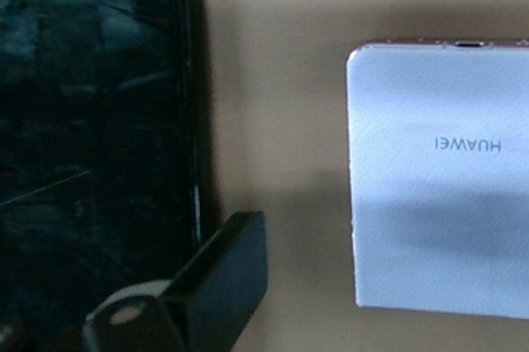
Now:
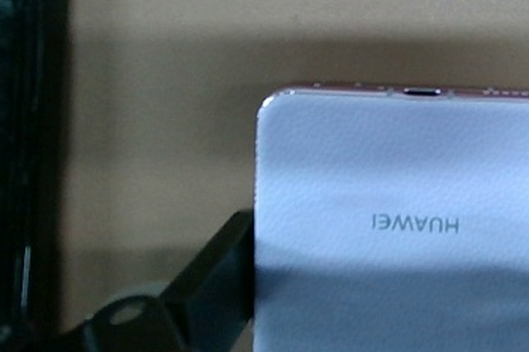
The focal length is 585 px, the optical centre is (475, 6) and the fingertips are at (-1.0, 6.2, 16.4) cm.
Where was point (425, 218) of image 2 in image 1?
[474, 140]
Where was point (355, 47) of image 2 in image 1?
[416, 11]
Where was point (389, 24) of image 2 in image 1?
out of view
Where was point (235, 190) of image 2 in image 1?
[334, 124]
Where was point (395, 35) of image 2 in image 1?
[447, 0]
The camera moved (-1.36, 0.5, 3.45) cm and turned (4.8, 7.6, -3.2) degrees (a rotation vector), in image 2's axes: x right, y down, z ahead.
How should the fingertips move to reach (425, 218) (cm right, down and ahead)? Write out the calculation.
Same point in image 1: (474, 140)
Lens distortion: small
Corrected for the turn = (474, 140) rotated by (-4.8, -7.6, 3.2) degrees = (386, 192)
Parallax in x = 386 - 425 = -39 px
Pixels from centre = 386 - 475 = -89 px
Depth = (focal length * move right - pixels from centre * move ahead) / parallax = (585 * (-1.36) - (-89) * 3.45) / (-39) = (-795.6 - (-307.05)) / (-39) = -488.55 / (-39) = 12.5 cm
Right of the camera = (x - centre x) * depth / focal length = (425 - 475) * 12.5 / 585 = -1.1 cm
Down from the camera = (y - centre y) * depth / focal length = (218 - 6) * 12.5 / 585 = 4.5 cm
Offset = (right, down, depth) - fingertips = (-1.1, 4.5, 12.5) - (-1.0, 6.2, 16.4) = (-0.1, -1.7, -3.9) cm
Between the fingers? no
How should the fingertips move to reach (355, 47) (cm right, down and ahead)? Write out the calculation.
Same point in image 1: (416, 11)
Lens distortion: small
Corrected for the turn = (416, 11) rotated by (-4.8, -7.6, 3.2) degrees = (334, 55)
Parallax in x = 334 - 355 = -21 px
Pixels from centre = 334 - 475 = -141 px
Depth = (focal length * move right - pixels from centre * move ahead) / parallax = (585 * (-1.36) - (-141) * 3.45) / (-21) = (-795.6 - (-486.45)) / (-21) = -309.15 / (-21) = 14.7 cm
Right of the camera = (x - centre x) * depth / focal length = (355 - 475) * 14.7 / 585 = -3.0 cm
Down from the camera = (y - centre y) * depth / focal length = (47 - 6) * 14.7 / 585 = 1.0 cm
Offset = (right, down, depth) - fingertips = (-3.0, 1.0, 14.7) - (-1.0, 6.2, 16.4) = (-2.0, -5.2, -1.7) cm
Between the fingers? no
